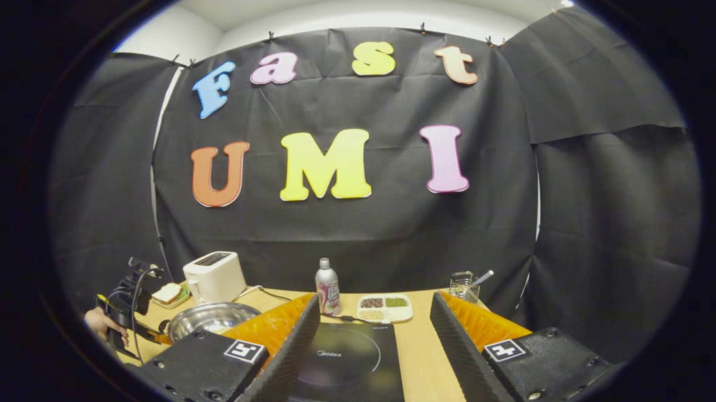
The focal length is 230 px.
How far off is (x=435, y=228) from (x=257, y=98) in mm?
1015

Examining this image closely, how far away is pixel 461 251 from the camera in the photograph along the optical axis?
77.2 cm

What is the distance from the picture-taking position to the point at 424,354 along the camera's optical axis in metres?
0.34

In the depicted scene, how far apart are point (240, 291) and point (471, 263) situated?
0.90 metres

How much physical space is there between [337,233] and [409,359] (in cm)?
58.1

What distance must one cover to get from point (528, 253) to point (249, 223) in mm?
1199

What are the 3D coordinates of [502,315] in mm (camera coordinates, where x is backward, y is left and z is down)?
(-742, -679, 616)

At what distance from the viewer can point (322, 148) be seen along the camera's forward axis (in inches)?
33.69

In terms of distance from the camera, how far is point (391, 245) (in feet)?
2.67

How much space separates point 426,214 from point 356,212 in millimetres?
265

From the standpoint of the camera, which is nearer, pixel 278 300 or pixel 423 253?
pixel 278 300

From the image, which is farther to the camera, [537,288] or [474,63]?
[474,63]

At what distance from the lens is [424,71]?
810 millimetres

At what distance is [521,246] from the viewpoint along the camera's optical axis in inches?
28.20

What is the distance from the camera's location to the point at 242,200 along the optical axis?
84.2 cm

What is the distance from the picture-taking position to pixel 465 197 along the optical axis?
77.0cm

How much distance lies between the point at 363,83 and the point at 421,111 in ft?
0.98

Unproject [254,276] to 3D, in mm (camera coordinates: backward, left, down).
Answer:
(-843, 461, 369)

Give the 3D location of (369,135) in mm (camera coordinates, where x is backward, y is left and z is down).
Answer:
(-843, -45, -295)

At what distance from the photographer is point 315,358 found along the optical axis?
321 millimetres
